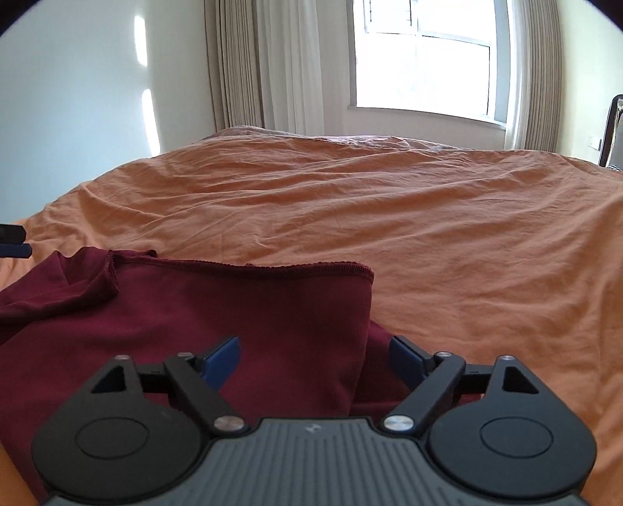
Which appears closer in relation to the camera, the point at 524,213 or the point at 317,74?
the point at 524,213

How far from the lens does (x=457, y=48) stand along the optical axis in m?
2.05

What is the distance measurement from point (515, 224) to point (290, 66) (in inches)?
99.32

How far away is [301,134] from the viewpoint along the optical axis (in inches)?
96.12

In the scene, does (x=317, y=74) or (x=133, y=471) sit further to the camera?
(x=317, y=74)

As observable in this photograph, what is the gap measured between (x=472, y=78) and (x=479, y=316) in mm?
3237

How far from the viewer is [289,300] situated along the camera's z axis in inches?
8.35

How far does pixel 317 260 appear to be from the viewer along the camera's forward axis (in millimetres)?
288

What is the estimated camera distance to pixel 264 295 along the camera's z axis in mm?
222

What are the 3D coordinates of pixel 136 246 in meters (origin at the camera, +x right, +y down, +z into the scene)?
(-0.244, -0.033, 0.340)

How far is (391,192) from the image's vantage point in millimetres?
407

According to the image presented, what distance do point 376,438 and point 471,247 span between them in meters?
0.30

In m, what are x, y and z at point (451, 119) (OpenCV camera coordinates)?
(1.194, -1.321, 2.076)

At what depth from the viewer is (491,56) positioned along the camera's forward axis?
6.331 feet

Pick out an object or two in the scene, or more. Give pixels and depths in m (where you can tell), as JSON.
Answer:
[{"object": "orange bedspread", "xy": [448, 218], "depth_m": 0.349}, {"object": "bright window", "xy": [425, 58]}, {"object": "dark red garment", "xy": [241, 311], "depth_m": 0.216}]

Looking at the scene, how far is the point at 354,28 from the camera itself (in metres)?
1.82

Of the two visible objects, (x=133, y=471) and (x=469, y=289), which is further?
(x=469, y=289)

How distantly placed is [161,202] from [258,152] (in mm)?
225
